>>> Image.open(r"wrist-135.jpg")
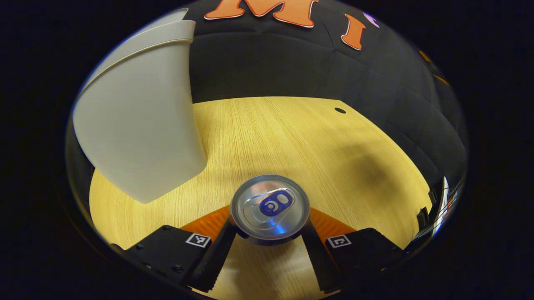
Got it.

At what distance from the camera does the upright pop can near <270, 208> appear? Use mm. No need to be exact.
102 millimeters

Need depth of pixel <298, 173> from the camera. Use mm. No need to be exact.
245 millimeters

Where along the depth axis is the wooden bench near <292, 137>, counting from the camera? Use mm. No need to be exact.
321 millimeters

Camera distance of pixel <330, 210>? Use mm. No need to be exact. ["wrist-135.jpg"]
190 millimeters

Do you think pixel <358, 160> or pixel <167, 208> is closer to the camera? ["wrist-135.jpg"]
pixel <167, 208>

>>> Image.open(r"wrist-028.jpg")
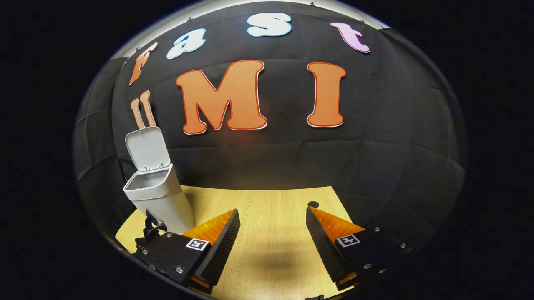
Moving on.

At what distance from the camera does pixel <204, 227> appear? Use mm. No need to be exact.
100 millimeters

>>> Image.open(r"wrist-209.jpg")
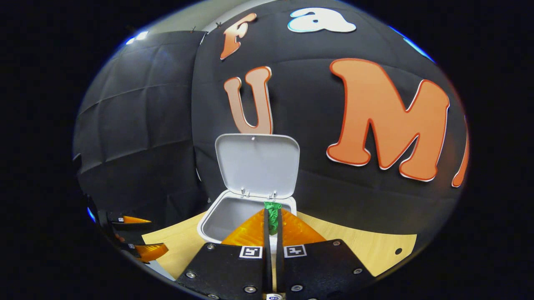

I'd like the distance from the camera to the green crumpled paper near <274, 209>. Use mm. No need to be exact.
126 millimeters

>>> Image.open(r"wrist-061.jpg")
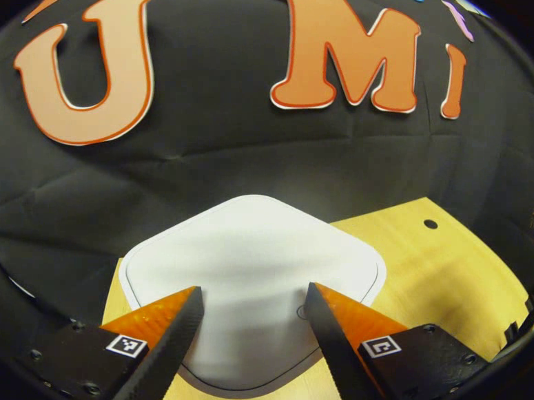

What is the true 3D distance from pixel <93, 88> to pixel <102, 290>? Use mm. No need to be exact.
616 millimeters

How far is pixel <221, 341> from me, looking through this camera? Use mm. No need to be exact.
126 millimeters

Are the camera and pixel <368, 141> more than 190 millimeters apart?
yep

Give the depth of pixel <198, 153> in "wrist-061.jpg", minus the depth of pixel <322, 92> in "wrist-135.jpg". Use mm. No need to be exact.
-171 millimeters

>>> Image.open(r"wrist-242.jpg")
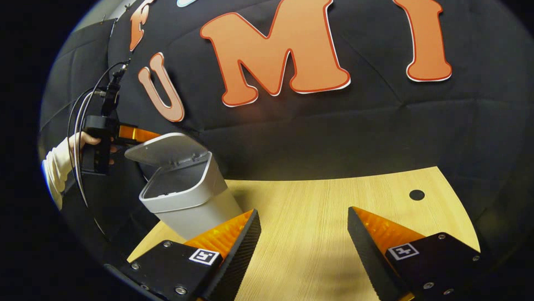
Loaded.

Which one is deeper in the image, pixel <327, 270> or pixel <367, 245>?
pixel <327, 270>

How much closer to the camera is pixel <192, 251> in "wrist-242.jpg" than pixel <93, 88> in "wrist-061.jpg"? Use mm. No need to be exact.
131 millimeters

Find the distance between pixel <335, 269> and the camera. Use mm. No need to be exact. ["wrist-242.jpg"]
343 millimeters

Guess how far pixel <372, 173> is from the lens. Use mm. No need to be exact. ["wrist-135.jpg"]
254 millimeters

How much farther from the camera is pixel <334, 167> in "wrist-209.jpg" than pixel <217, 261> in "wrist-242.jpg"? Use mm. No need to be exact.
393 millimeters

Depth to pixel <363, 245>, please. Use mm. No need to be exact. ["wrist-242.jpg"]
97 millimeters

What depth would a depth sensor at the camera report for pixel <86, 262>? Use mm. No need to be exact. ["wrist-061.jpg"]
420 millimeters

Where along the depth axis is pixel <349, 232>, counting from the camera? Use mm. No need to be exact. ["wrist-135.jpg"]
74 millimeters

